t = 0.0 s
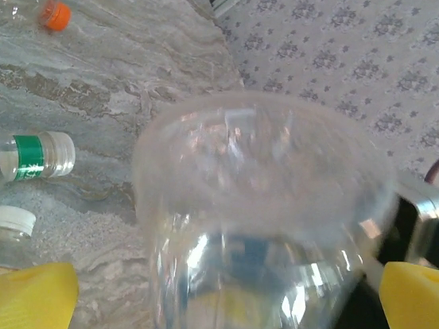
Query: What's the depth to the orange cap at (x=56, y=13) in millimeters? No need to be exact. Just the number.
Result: 331
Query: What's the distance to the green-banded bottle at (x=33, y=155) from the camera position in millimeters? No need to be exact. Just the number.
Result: 249
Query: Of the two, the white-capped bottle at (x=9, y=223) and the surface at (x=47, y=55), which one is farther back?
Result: surface at (x=47, y=55)
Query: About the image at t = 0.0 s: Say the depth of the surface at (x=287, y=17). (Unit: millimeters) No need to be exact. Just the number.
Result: 669
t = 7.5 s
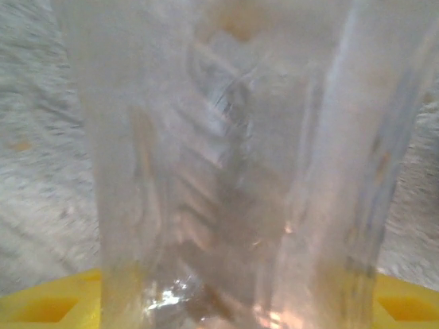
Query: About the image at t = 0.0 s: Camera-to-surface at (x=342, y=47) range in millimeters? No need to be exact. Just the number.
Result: 620
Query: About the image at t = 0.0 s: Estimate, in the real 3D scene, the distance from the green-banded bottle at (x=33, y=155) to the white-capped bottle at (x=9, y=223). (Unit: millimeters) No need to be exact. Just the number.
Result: 56
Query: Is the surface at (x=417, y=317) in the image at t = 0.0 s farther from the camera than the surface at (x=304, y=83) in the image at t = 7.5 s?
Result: No
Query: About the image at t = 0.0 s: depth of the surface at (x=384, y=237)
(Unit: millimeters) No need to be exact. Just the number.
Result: 156
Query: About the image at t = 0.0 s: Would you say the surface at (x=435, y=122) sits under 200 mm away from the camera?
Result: No
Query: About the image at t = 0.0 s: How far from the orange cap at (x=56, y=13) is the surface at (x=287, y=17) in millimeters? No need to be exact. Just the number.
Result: 492
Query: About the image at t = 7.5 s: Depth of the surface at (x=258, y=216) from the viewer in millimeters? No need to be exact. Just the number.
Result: 127
